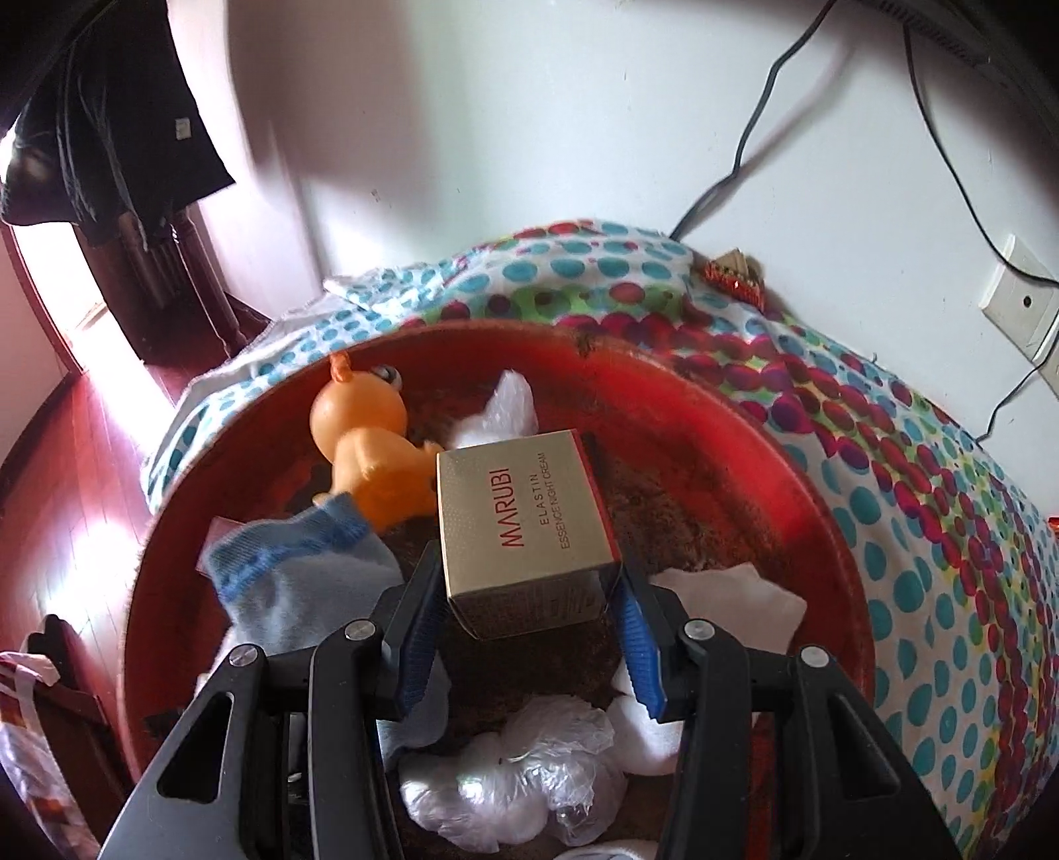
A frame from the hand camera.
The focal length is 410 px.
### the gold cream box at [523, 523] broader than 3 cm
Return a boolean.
True

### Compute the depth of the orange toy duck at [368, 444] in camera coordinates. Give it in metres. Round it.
Approximately 0.15 m.

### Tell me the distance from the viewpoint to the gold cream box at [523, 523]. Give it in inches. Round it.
That's 4 in.

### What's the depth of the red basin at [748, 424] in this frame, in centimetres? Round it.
The depth is 17 cm.

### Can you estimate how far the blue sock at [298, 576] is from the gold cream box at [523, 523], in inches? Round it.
approx 3 in

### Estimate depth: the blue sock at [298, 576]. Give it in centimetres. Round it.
Close to 11 cm.

